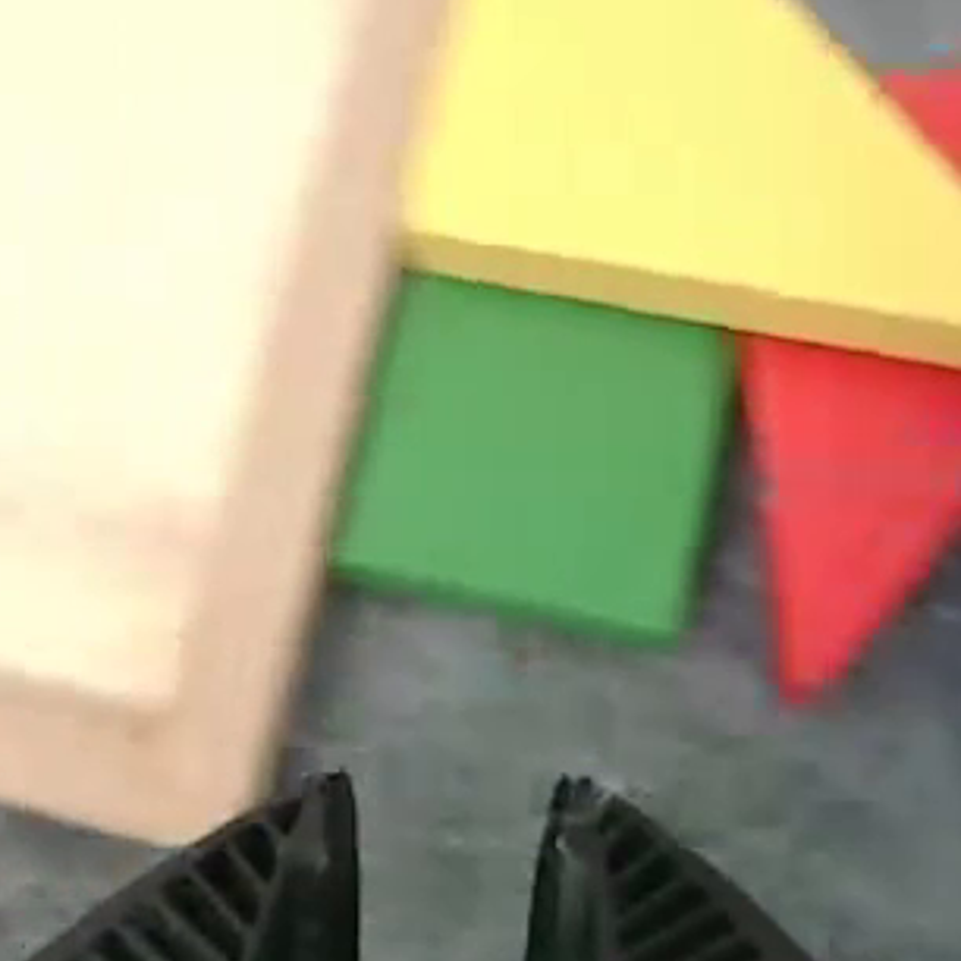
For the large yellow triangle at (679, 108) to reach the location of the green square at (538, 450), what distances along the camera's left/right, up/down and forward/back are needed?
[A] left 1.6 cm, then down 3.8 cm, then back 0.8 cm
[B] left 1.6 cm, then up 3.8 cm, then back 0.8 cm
[A] left 1.6 cm, then down 3.8 cm, then back 0.8 cm
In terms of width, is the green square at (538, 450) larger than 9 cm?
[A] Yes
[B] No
[B] No
